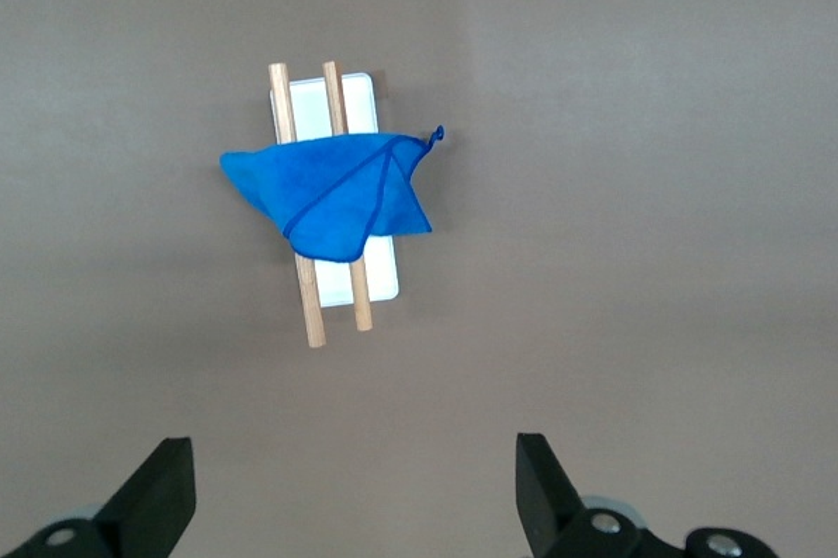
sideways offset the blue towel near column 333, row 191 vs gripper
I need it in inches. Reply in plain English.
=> That's 1.5 inches to the left.
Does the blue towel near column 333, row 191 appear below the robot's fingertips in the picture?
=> No.
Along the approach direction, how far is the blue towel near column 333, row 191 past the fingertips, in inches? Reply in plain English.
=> 11.4 inches along the approach axis.
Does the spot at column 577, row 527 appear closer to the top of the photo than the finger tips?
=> No.
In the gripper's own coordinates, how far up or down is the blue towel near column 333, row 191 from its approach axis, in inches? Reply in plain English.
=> Should be 3.0 inches up.
